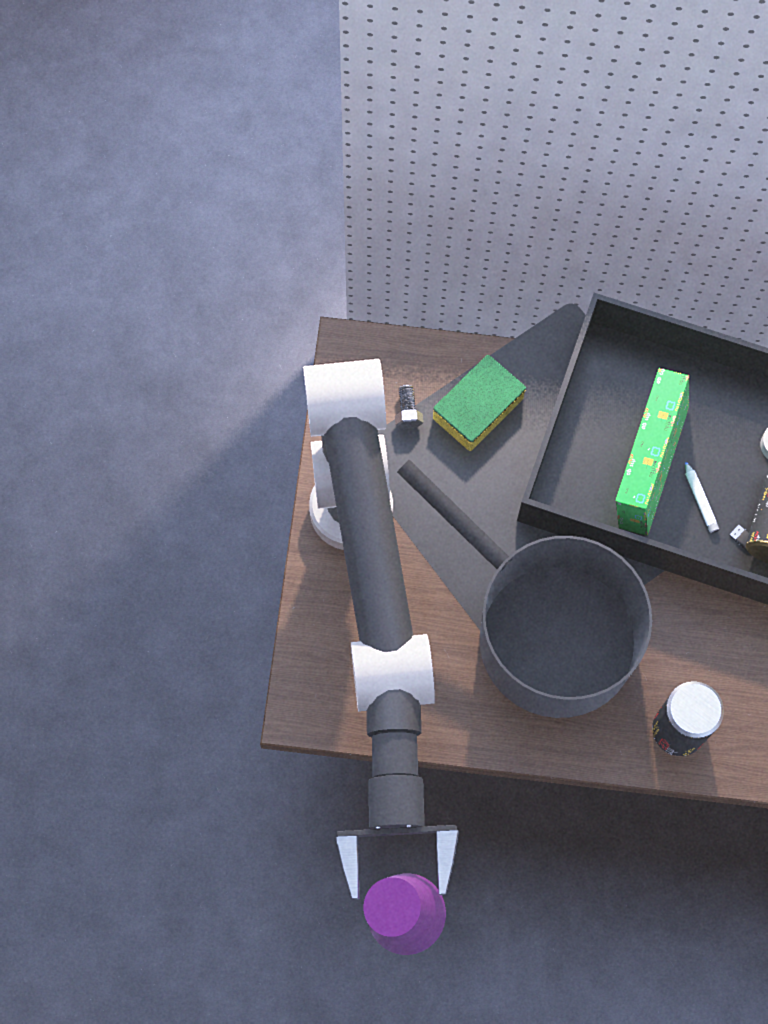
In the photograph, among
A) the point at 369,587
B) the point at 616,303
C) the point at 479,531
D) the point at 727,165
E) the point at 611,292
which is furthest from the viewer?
the point at 611,292

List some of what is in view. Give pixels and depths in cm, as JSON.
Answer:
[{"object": "cup", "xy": [405, 913], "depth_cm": 192.4}, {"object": "bolt", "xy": [408, 410], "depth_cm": 230.1}]

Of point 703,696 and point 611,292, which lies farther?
point 611,292

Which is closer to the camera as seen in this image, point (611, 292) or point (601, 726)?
point (601, 726)

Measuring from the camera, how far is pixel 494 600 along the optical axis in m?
2.250

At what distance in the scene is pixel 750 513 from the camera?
7.516ft

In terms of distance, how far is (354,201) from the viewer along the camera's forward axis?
8.913 ft

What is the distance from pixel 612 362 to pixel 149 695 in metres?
1.043

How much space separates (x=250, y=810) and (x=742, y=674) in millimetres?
987

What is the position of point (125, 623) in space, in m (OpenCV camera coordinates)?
(-0.430, 0.185, 3.006)

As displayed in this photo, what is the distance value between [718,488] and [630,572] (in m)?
0.220

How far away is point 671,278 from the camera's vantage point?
9.297 feet

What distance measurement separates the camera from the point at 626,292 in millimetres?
2898

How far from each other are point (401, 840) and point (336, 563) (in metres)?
0.785

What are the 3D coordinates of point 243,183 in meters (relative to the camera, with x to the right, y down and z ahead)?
(-0.254, -0.594, 3.270)

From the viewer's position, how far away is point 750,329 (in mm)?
2973

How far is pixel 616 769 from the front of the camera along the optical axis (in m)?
2.189

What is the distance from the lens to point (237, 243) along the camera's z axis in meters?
3.231
